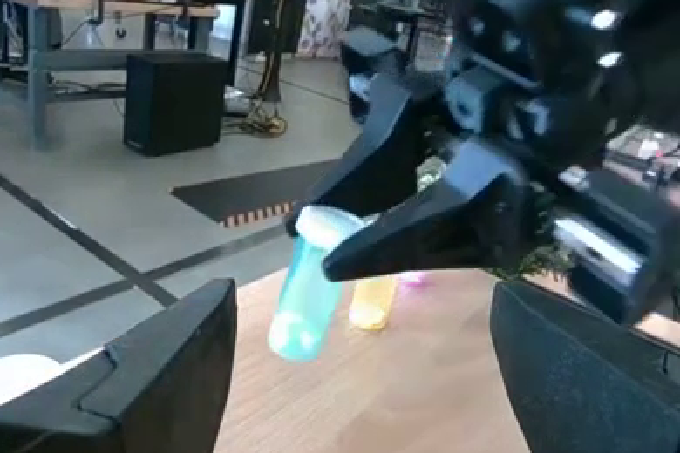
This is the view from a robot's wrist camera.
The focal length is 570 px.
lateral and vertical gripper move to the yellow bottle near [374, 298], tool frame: 1.8 cm right; 10.7 cm down
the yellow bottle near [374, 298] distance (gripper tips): 22.7 cm
